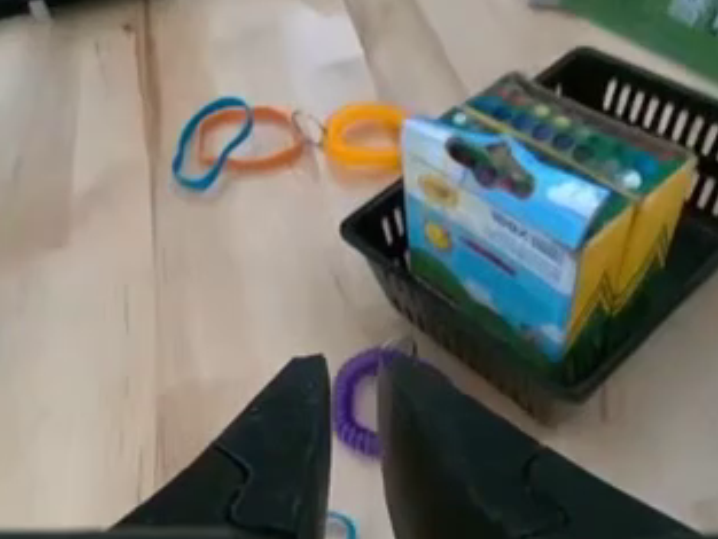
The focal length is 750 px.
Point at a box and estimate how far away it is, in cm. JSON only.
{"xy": [544, 186], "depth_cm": 21.3}
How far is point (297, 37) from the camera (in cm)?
48.3
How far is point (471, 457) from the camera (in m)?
0.073
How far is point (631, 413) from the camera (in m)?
0.278
